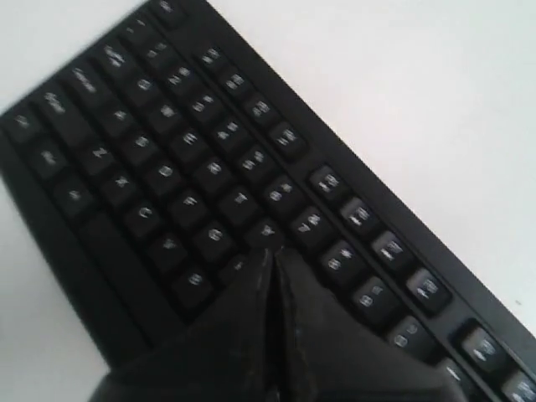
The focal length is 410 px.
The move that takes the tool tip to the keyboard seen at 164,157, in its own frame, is 5 centimetres to the left, 2 centimetres up and 9 centimetres forward.
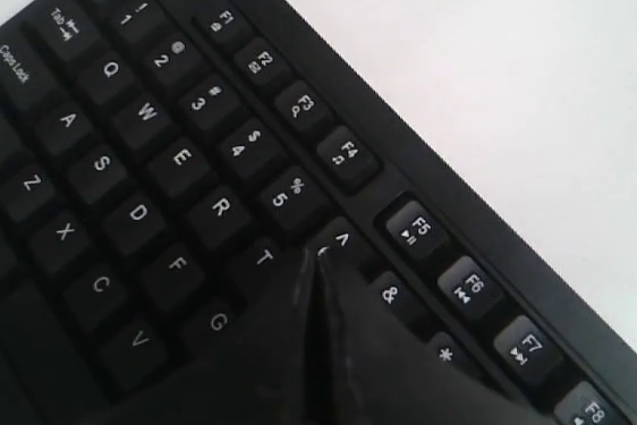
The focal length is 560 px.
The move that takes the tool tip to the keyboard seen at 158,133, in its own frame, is 4 centimetres to the left, 2 centimetres up and 6 centimetres forward.
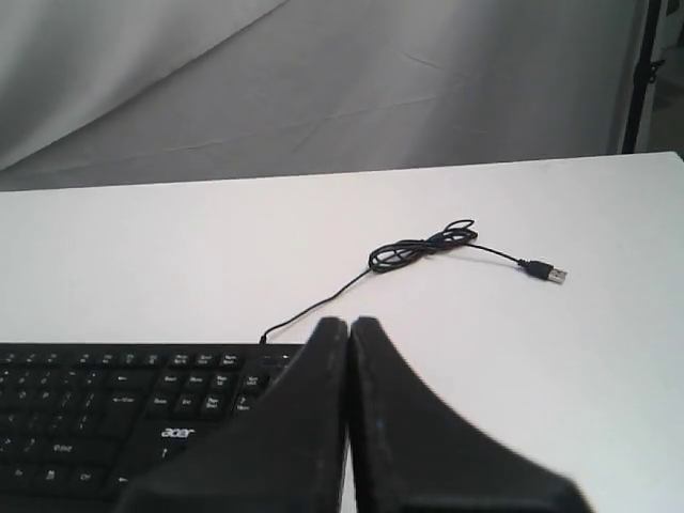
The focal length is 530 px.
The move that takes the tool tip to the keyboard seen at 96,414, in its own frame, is 17 centimetres to the left, 17 centimetres down and 20 centimetres forward.
